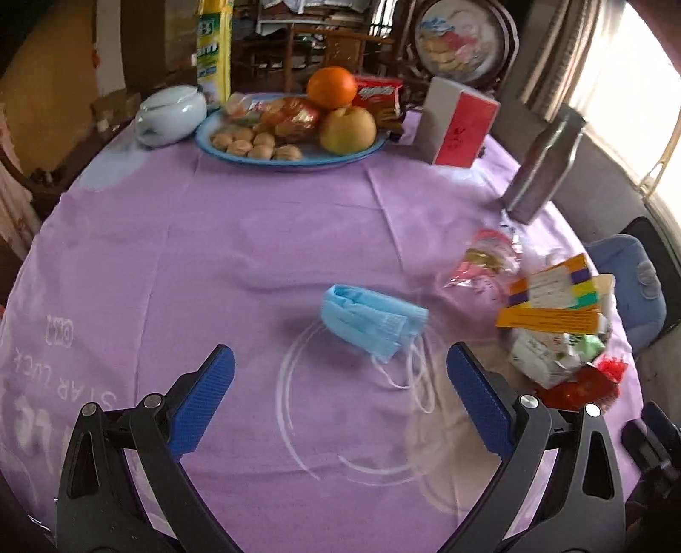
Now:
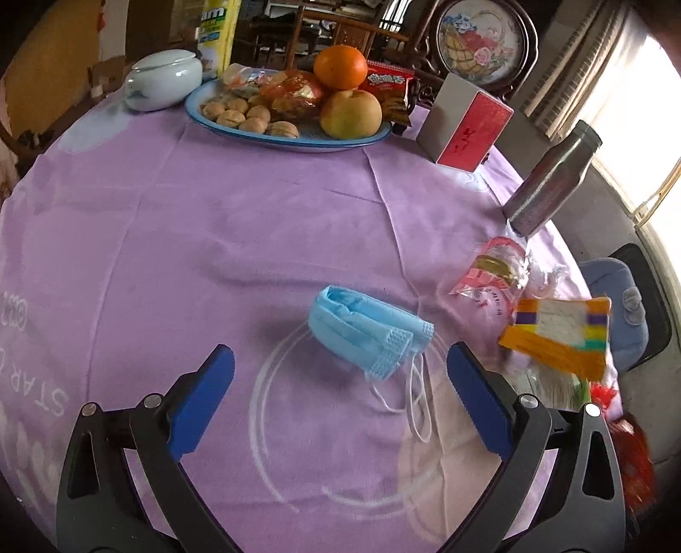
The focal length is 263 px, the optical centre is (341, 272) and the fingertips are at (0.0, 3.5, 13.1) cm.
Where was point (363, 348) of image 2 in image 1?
[367, 333]
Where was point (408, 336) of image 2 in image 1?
[402, 319]
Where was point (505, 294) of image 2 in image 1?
[497, 281]
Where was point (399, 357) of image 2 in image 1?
[397, 338]
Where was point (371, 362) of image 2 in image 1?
[373, 344]
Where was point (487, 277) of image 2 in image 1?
[476, 269]
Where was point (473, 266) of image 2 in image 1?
[463, 259]
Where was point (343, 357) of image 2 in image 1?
[352, 342]
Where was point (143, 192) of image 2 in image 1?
[170, 222]
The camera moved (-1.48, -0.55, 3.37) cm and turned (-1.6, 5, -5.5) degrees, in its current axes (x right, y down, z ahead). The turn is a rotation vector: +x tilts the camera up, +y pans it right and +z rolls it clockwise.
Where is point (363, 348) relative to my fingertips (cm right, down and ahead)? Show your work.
Same point in image 1: (367, 333)
Lens distortion: small
Corrected for the turn = (367, 333) rotated by (1.6, -5, 5.5) degrees = (338, 326)
Disparity in x = 338 - 363 = -25 px
Pixels from centre = 338 - 341 = -3 px
Depth = (focal length * move right - pixels from centre * move ahead) / disparity = (263 * (-1.48) - (-3) * 3.37) / (-25) = (-389.24 - (-10.11)) / (-25) = -379.13 / (-25) = 15.2 cm
Right of the camera: about 1.3 cm
Down from the camera: about 4.6 cm
From the fingertips = (right, down, depth) - fingertips = (1.3, 4.6, 15.2) - (0.0, 3.5, 13.1) = (1.3, 1.1, 2.1) cm
Between the fingers? no
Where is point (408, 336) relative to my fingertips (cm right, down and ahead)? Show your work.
Same point in image 1: (402, 319)
Lens distortion: small
Corrected for the turn = (402, 319) rotated by (1.6, -5, 5.5) degrees = (374, 315)
Disparity in x = 374 - 408 = -34 px
Pixels from centre = 374 - 341 = 33 px
Depth = (focal length * move right - pixels from centre * move ahead) / disparity = (263 * (-1.48) - 33 * 3.37) / (-34) = (-389.24 - 111.21) / (-34) = -500.45 / (-34) = 14.7 cm
Right of the camera: about 3.9 cm
Down from the camera: about 3.8 cm
From the fingertips = (right, down, depth) - fingertips = (3.9, 3.8, 14.7) - (0.0, 3.5, 13.1) = (3.9, 0.3, 1.6) cm
Between the fingers? maybe
